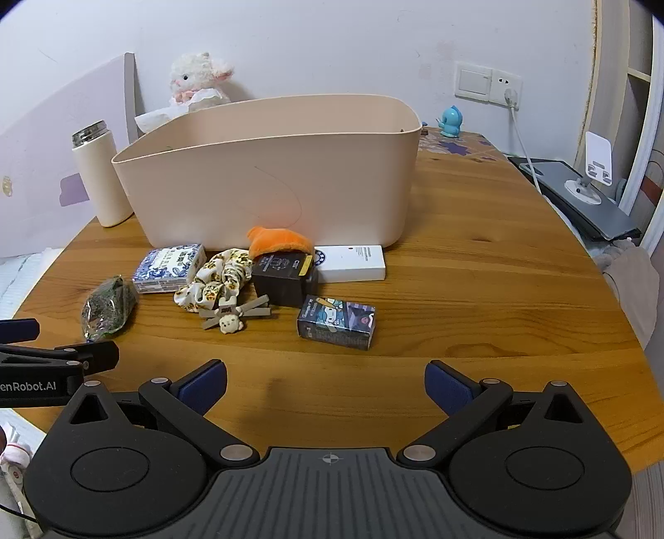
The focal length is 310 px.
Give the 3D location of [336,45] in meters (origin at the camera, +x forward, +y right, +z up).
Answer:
(0.492, 0.010, 0.506)

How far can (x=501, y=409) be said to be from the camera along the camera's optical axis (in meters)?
0.074

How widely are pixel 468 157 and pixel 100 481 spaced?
57.3cm

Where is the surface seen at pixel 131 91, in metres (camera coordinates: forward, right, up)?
(0.514, -0.483, 0.481)

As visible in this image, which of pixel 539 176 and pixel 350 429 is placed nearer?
pixel 350 429

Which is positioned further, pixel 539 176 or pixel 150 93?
pixel 150 93

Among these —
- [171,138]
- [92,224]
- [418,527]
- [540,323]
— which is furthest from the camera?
[92,224]

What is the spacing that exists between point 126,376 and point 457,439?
0.732 feet

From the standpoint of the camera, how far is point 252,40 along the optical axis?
48.4 centimetres

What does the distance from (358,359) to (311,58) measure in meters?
0.623

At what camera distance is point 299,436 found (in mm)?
161

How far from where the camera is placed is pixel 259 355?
203mm

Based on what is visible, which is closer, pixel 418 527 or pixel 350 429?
pixel 418 527

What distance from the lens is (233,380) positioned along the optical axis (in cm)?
18.9

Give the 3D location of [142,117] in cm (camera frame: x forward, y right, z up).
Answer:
(44.2, -36.3, 33.3)

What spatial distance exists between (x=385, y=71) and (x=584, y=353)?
0.622 metres

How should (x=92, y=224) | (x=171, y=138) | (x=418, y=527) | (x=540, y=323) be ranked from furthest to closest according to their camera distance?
(x=92, y=224) → (x=171, y=138) → (x=540, y=323) → (x=418, y=527)

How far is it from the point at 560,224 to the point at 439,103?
41.3 cm

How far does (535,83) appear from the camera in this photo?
47.5cm

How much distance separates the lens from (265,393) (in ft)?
0.596

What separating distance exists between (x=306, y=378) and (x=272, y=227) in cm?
12.6

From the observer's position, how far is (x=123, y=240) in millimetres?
320

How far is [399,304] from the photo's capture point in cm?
23.1
